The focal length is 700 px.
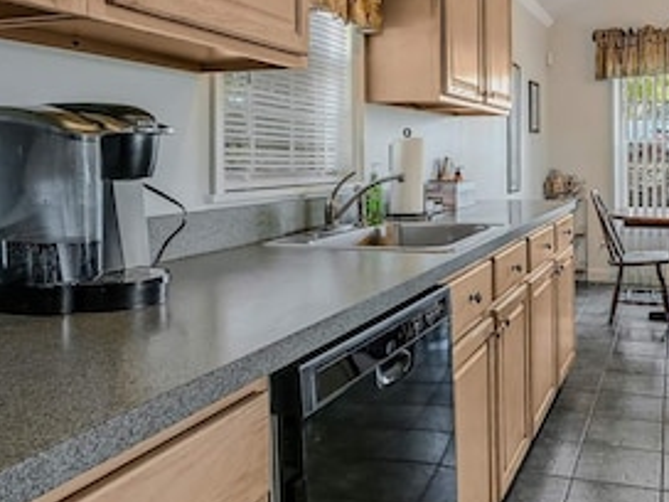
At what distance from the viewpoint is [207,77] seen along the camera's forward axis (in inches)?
78.4

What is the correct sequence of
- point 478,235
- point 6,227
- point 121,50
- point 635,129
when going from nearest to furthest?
point 6,227
point 121,50
point 478,235
point 635,129

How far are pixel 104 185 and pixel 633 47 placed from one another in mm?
5442

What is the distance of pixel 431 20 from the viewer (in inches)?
100

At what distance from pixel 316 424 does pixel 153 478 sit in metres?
0.31

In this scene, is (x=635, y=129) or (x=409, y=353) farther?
(x=635, y=129)

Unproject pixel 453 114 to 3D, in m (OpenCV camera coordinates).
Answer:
(0.62, -0.70, 3.51)

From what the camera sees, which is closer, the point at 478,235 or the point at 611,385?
the point at 478,235

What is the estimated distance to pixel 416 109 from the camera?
128 inches

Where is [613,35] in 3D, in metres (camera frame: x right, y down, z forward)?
(2.44, -1.88, 5.73)

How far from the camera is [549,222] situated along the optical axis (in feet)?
9.18

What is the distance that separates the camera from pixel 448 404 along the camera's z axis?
61.1 inches

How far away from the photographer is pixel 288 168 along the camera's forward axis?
7.75 feet

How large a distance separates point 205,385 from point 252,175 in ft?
4.56

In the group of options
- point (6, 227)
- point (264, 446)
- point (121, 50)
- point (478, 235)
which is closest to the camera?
point (264, 446)

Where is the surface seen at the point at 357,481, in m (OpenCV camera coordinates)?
(0.05, 0.37, 1.18)

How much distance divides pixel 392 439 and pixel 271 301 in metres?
0.33

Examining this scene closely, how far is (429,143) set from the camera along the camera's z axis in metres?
3.48

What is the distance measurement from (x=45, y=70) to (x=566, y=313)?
242 cm

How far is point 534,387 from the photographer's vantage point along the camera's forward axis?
2500mm

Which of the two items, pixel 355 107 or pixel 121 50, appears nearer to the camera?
pixel 121 50

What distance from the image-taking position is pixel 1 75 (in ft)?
4.68

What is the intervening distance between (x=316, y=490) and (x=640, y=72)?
18.4 ft
